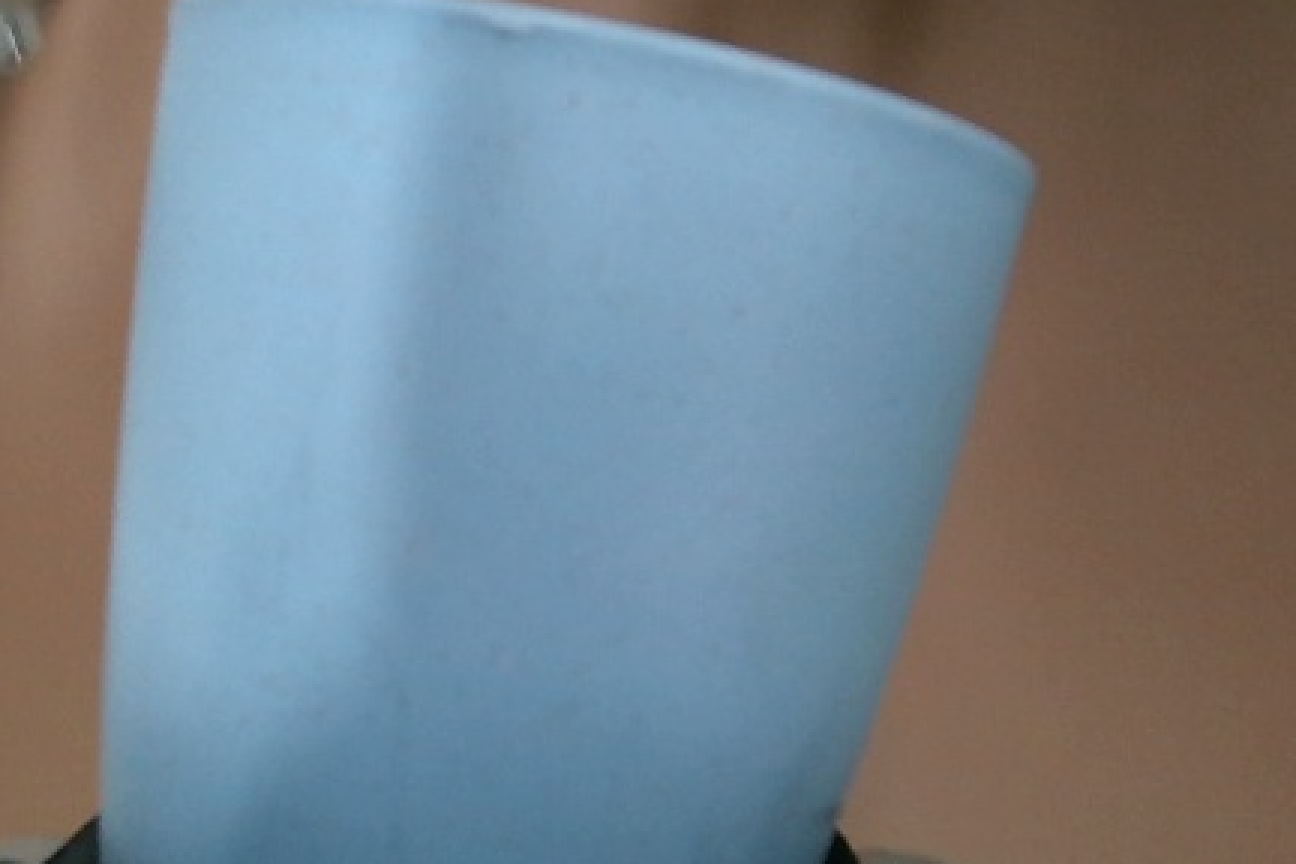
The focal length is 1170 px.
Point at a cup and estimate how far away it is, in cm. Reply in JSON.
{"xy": [529, 535], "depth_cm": 8.0}
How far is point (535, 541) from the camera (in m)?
0.08
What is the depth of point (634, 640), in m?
0.08
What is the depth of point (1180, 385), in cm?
43.0
